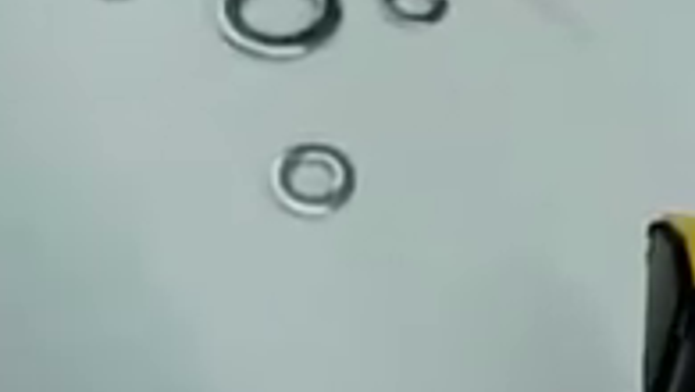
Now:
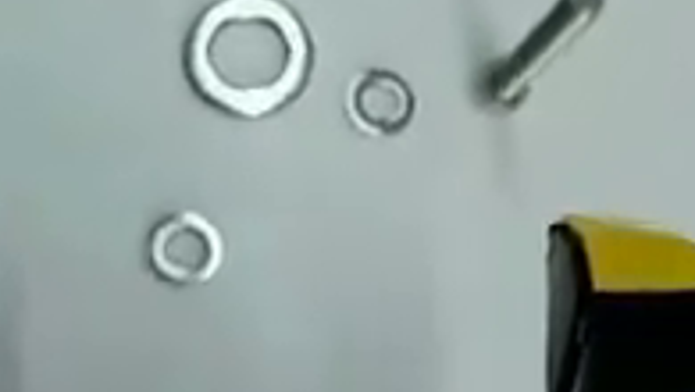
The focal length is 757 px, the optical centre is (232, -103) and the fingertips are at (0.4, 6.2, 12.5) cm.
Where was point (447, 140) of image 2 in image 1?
[483, 11]
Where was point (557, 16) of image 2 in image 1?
out of view
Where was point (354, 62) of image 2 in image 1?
out of view
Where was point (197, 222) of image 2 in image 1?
[309, 149]
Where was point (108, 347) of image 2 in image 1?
[257, 293]
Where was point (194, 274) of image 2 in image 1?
[327, 202]
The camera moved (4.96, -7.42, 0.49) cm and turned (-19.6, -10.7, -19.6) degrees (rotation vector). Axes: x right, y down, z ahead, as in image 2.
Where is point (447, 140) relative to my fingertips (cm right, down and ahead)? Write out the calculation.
In image 1: (483, 11)
Lens distortion: large, but it has little effect on this depth
Corrected for the turn = (483, 11) rotated by (19.6, 10.7, 19.6) degrees = (633, -138)
Shift in y = -138 - 140 = -278 px
Pixels from centre = -138 - (-103) = -35 px
Depth = (focal length · move down - pixels from centre · move ahead) / shift = (757 · (-7.42) - (-35) · 0.49) / (-278) = (-5616.94 - (-17.15)) / (-278) = -5599.79 / (-278) = 20.1 cm
Right of the camera ≈ 6.1 cm
Down from the camera ≈ 6.9 cm
From the fingertips = (right, down, depth) - fingertips = (6.1, 6.9, 20.1) - (0.4, 6.2, 12.5) = (5.7, 0.7, 7.6) cm
If I closed now, would that point be between the fingertips? no
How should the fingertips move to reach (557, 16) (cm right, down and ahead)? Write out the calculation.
In image 1: out of view, so can't triangulate
Estimated depth ≈ 16.1 cm
Right of the camera ≈ 7.5 cm
Down from the camera ≈ 2.7 cm
From the fingertips = (right, down, depth) - fingertips = (7.5, 2.7, 16.1) - (0.4, 6.2, 12.5) = (7.1, -3.5, 3.6) cm
If I closed now, would that point be between the fingertips? no
